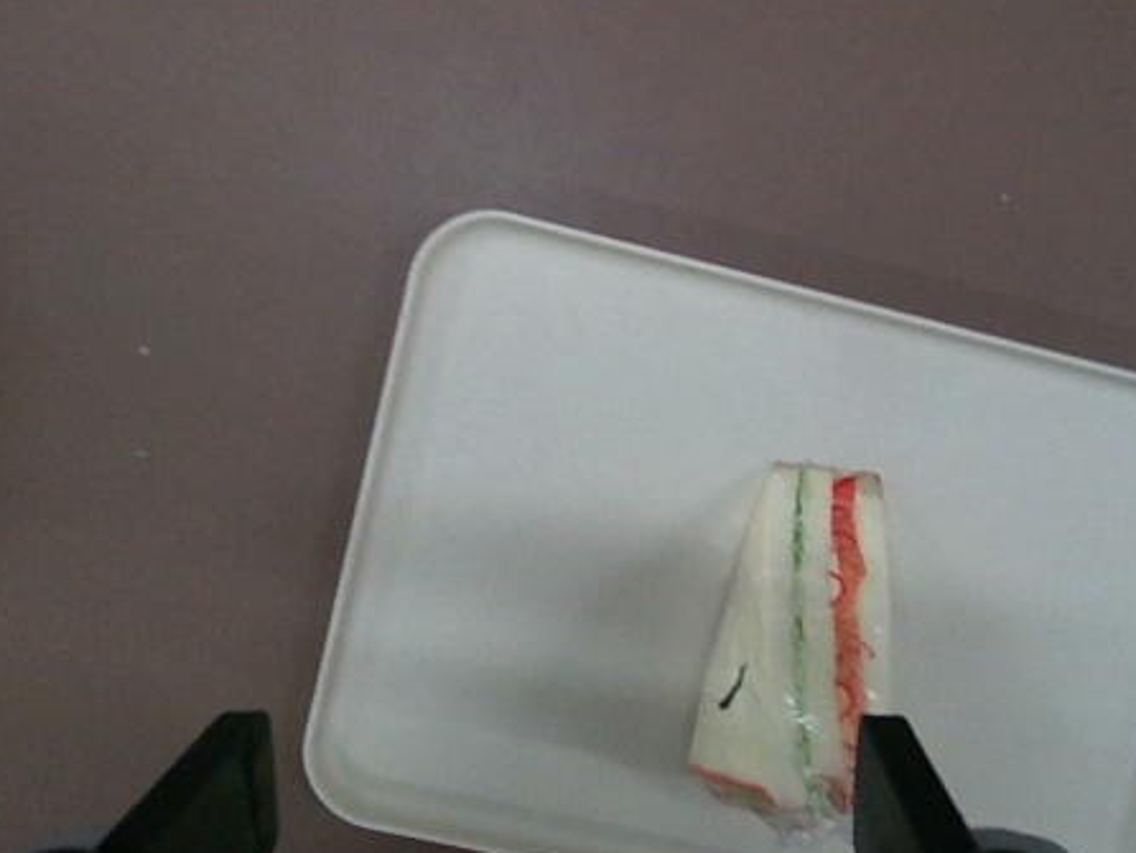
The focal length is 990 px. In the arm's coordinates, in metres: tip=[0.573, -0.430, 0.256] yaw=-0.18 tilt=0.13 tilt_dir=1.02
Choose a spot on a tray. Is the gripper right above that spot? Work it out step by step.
Tray: pixel (541, 525)
Going straight down, the gripper lands at: (586, 505)
Error right in the image ≈ -0.019 m
Error up in the image ≈ -0.008 m
Image right, in the arm's axes = (cos(yaw), sin(yaw)) = (cos(-0.18), sin(-0.18)) = (0.984, -0.179)
Image up, in the arm's axes = (-sin(yaw), cos(yaw)) = (0.179, 0.984)
Move = error right × image right + error up × image up = -0.019 × (0.984, -0.179) + (-0.008) × (0.179, 0.984) = (-0.020, -0.004) m
Goal = tip + move = (0.573, -0.430) + (-0.020, -0.004) = (0.553, -0.434) m
Distance to move = √((-0.020)² + (-0.004)²) = 0.02040 m
Lined up (within 0.02 m)? 0.02040 ≥ 0.02, so no
